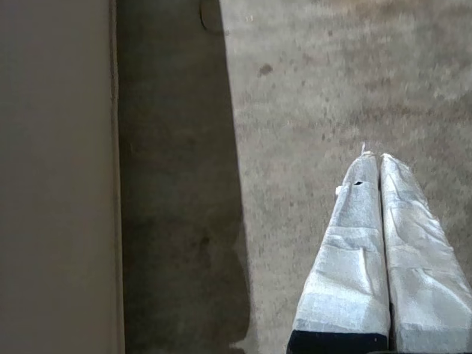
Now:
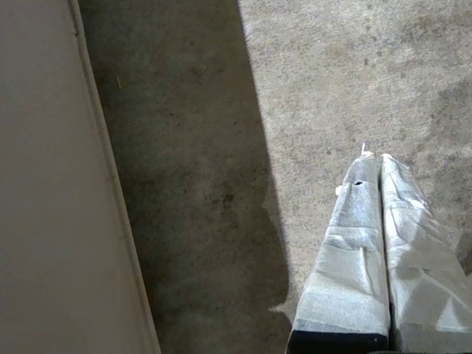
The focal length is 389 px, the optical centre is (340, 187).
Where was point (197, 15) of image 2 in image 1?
[199, 103]
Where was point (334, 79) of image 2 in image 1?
[299, 149]
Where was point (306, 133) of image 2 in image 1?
[274, 189]
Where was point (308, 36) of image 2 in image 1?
[280, 118]
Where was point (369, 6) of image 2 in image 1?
[326, 99]
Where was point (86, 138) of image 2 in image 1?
[104, 161]
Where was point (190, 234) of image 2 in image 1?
[168, 272]
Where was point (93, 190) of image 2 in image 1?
[101, 196]
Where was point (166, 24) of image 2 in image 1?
[175, 108]
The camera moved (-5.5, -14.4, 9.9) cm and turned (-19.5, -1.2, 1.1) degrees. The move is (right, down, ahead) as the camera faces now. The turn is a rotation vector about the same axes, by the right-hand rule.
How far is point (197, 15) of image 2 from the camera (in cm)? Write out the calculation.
Same point in image 1: (199, 103)
Lens distortion: small
With the camera's turn undone = (199, 103) rotated by (19.5, 1.2, -1.1) degrees = (185, -48)
Disparity in y = -48 − 15 = -63 px
Pixels from centre = -48 − 187 = -235 px
Depth = (focal length × move down − pixels from centre × move ahead) / disparity = (389 × (-14.4) − (-235) × 9.9) / (-63) = (-5601.6 − (-2326.5)) / (-63) = -3275.1 / (-63) = 52.0 cm
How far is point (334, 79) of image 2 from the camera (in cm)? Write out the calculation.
Same point in image 1: (299, 149)
Lens distortion: small
With the camera's turn undone = (299, 149) rotated by (19.5, 1.2, -1.1) degrees = (302, 6)
Disparity in y = 6 − 79 = -73 px
Pixels from centre = 6 − 187 = -181 px
Depth = (focal length × move down − pixels from centre × move ahead) / disparity = (389 × (-14.4) − (-181) × 9.9) / (-73) = (-5601.6 − (-1791.9)) / (-73) = -3809.7 / (-73) = 52.2 cm
